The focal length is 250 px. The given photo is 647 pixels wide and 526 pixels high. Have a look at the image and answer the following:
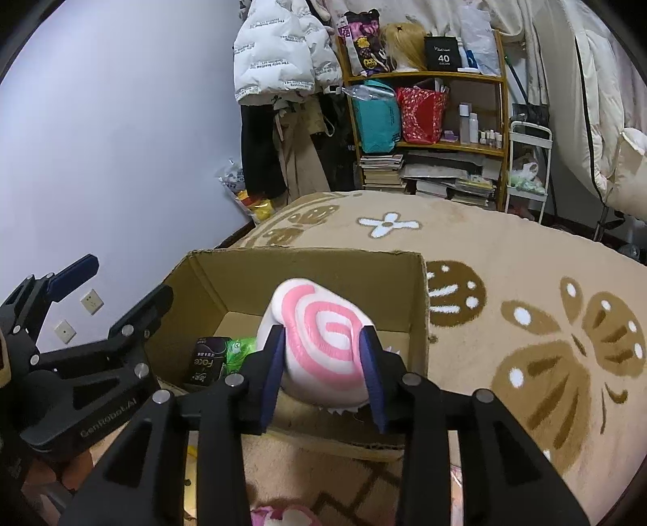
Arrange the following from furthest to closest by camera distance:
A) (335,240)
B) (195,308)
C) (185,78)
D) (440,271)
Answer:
(185,78)
(335,240)
(440,271)
(195,308)

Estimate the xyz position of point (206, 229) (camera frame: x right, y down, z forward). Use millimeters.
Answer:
(-593, -201, 1168)

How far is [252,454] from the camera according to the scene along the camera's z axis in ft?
0.588

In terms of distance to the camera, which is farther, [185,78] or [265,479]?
[185,78]

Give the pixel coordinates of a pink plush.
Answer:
[282,517]

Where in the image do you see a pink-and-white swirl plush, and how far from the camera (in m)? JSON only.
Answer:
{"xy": [323, 344], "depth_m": 0.108}

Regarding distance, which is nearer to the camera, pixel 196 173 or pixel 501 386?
pixel 501 386

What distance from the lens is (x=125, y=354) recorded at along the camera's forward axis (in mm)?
86

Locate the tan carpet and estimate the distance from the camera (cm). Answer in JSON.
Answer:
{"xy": [505, 283], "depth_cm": 27.1}

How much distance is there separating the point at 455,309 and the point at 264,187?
103.0 centimetres

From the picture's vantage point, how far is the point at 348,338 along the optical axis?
11.7 cm

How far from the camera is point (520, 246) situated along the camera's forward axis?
320 millimetres

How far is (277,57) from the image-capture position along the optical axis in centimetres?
62.9

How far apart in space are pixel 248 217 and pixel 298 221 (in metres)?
0.941

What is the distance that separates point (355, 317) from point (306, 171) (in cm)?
110.4

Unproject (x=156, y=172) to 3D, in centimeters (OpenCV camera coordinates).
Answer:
(-73.5, -42.6, 86.5)

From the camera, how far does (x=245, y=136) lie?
0.959 m

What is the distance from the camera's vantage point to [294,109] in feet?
3.051

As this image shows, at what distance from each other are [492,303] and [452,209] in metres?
0.252

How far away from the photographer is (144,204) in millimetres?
864
